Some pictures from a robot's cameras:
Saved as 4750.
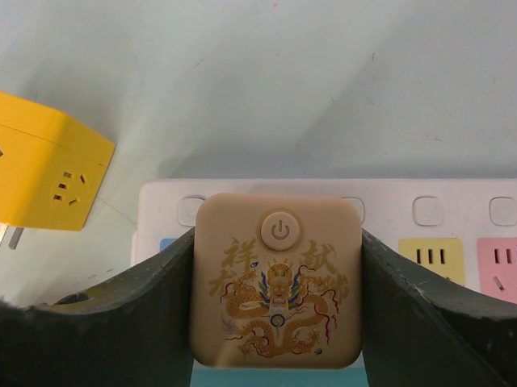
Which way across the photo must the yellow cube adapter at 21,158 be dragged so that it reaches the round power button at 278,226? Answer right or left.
right
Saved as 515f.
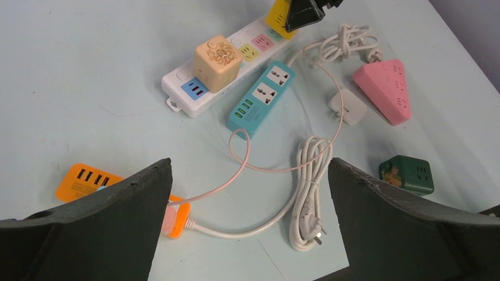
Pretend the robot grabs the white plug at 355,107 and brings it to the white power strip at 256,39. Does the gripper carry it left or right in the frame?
left
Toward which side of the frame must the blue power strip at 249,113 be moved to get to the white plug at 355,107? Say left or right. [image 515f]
right
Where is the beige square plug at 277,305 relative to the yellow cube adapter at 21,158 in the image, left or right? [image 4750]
right
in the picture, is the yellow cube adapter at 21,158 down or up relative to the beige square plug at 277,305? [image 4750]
up
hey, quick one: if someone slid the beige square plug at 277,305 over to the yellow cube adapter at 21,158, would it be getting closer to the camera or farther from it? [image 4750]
farther
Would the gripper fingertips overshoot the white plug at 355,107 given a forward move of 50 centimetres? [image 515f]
Yes.
